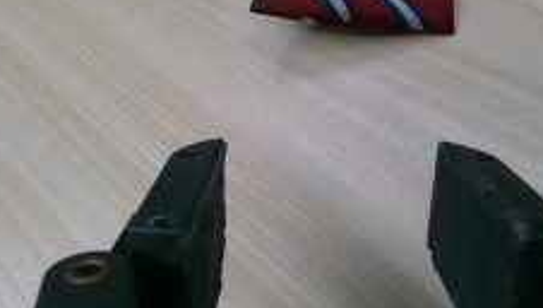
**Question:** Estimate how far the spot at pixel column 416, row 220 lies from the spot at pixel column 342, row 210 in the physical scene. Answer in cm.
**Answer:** 2.0 centimeters.

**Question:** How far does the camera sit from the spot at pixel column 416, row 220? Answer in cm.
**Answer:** 14.2 centimeters.

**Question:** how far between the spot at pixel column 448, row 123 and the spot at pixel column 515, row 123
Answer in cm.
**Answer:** 1.8 centimeters.

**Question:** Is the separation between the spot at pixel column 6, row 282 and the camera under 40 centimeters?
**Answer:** Yes.

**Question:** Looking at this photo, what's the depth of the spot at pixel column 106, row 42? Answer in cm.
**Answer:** 19.6 centimeters.

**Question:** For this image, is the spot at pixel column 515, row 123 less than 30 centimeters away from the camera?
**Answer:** Yes.

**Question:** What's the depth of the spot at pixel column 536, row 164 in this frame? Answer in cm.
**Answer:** 14.1 centimeters.

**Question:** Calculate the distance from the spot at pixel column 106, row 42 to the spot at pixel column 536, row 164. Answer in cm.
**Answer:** 15.2 centimeters.

